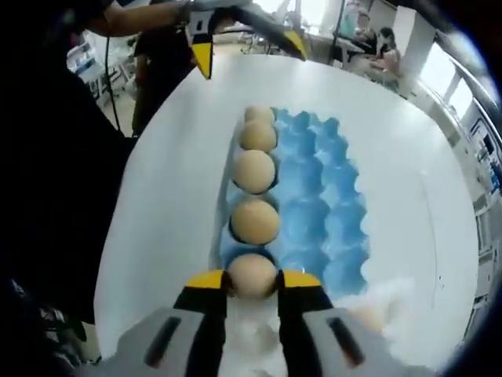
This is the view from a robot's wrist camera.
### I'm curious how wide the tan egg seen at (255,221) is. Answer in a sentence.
I'd put it at 3.9 cm.

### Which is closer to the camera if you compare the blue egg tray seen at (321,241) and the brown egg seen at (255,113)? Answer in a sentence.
I'd say the blue egg tray.

